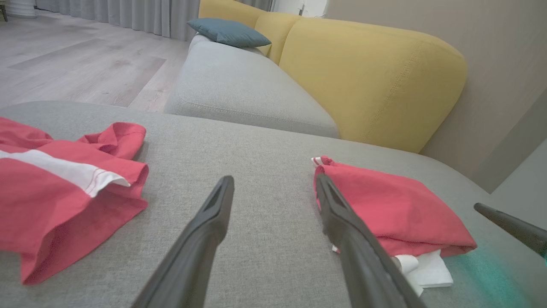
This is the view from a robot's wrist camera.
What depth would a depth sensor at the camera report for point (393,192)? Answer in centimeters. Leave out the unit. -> 25
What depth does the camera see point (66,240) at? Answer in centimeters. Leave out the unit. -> 15
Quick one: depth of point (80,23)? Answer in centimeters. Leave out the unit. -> 238
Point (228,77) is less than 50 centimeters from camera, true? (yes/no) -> no
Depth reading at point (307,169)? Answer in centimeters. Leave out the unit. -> 33
